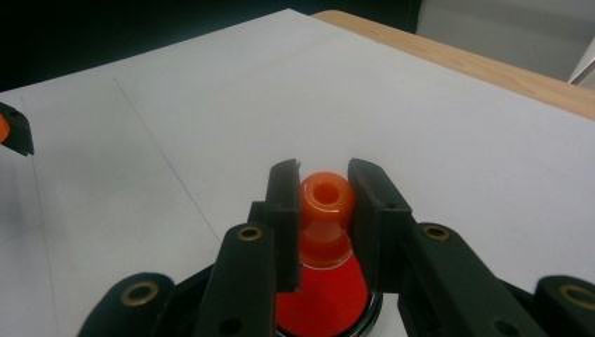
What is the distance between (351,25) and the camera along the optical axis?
0.477 meters

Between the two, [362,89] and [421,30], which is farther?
[421,30]

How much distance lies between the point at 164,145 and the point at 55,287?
128 millimetres

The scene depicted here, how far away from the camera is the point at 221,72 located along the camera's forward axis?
35.5cm

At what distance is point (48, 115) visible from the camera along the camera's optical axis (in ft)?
1.014

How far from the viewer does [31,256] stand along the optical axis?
0.628 feet

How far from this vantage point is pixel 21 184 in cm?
23.9

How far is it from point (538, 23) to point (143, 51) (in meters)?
1.502

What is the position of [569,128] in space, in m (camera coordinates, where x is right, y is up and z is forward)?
(0.224, 0.033, 0.249)

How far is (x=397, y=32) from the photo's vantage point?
1.492 feet

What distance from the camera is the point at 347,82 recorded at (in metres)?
0.323

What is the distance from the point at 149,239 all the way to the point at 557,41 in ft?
5.379

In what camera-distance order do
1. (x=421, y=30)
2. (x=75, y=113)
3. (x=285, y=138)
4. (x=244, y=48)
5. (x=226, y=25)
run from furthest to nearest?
(x=421, y=30), (x=226, y=25), (x=244, y=48), (x=75, y=113), (x=285, y=138)

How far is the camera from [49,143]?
0.275 meters

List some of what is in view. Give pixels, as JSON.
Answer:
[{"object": "orange bottle", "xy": [323, 211]}]

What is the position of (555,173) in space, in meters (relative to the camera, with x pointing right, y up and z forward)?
(0.182, -0.004, 0.214)

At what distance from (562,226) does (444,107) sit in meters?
0.136

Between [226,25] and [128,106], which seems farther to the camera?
[226,25]
